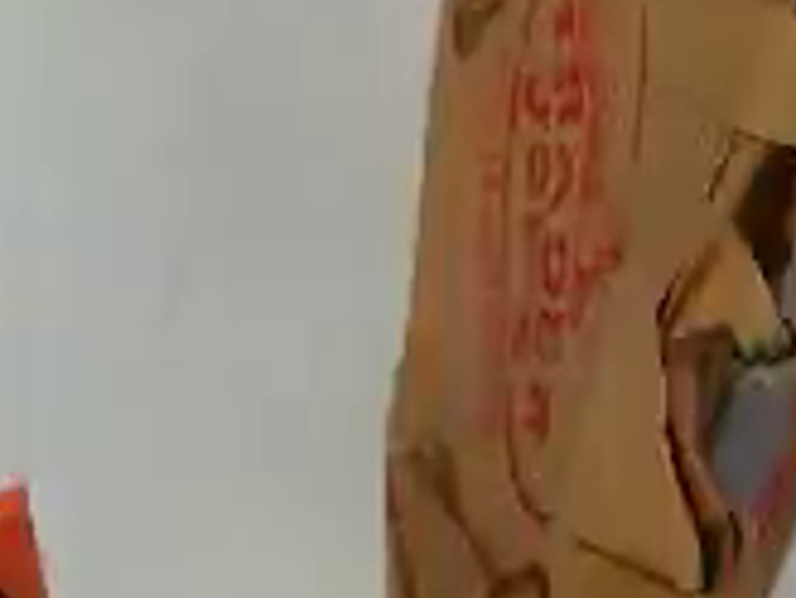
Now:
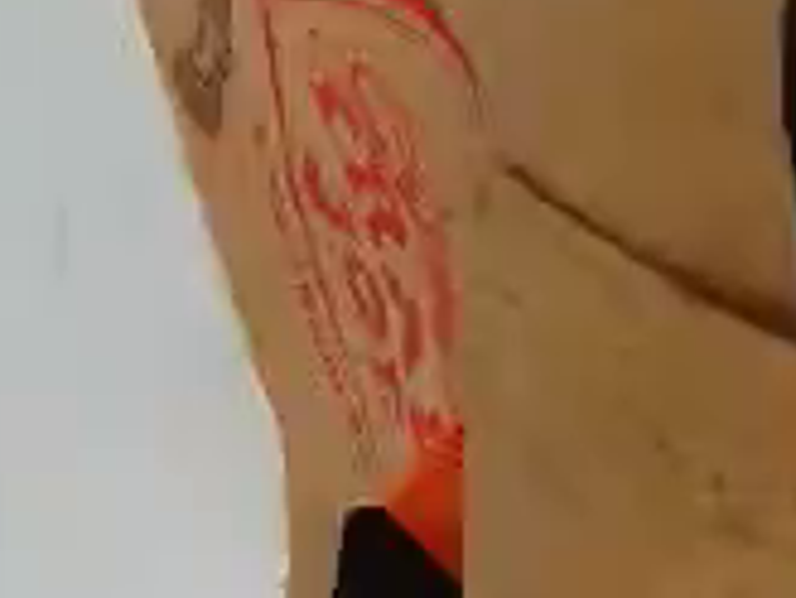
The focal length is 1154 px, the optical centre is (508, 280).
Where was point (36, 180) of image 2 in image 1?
[161, 210]
